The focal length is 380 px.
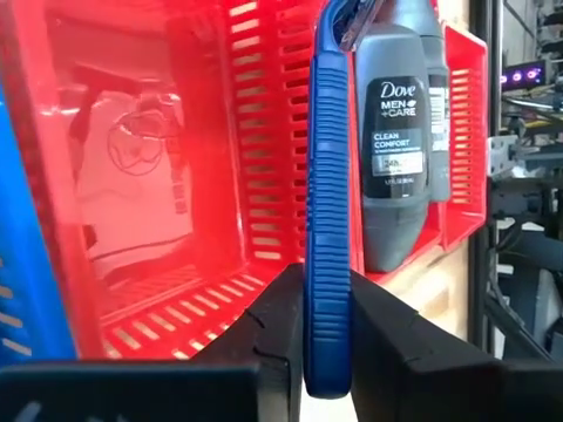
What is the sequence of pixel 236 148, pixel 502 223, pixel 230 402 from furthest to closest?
pixel 502 223
pixel 236 148
pixel 230 402

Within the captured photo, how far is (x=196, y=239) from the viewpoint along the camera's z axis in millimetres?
174

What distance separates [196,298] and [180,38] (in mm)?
112

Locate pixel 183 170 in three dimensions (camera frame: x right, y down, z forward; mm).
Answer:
(-43, -18, 167)

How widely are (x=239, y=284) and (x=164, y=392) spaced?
14.7 cm

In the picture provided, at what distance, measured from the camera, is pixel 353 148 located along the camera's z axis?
165 mm

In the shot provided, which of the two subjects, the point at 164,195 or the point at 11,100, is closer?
the point at 11,100

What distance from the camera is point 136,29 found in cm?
14.7

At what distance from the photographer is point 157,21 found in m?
0.154

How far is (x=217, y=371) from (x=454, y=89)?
1.178 feet

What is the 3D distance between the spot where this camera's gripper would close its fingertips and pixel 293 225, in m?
0.071

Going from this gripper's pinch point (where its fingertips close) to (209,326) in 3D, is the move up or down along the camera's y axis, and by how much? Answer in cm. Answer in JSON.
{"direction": "down", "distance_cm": 2.6}

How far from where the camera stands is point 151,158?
0.508 ft

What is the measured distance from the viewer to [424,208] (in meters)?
0.189

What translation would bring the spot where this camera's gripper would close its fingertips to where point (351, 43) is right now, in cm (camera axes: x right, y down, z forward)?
(0.9, -6.9, 0.1)

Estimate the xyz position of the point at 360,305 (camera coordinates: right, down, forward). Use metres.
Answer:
(0.017, 0.020, 0.080)

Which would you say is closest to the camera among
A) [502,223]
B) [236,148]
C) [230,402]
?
[230,402]

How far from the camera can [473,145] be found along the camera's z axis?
1.079ft

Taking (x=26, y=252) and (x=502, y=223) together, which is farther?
(x=502, y=223)

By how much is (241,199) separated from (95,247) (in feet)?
0.244

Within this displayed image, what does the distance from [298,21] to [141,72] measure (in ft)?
0.224

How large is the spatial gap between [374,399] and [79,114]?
0.419 feet

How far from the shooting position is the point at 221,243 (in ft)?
0.607

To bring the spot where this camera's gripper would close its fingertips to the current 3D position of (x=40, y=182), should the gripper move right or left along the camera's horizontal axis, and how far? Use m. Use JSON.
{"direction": "left", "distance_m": 0.061}

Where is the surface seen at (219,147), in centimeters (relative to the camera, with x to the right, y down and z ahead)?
(-2.9, -3.1, 18.2)

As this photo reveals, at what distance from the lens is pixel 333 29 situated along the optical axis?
110mm

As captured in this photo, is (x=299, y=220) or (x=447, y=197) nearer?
(x=299, y=220)
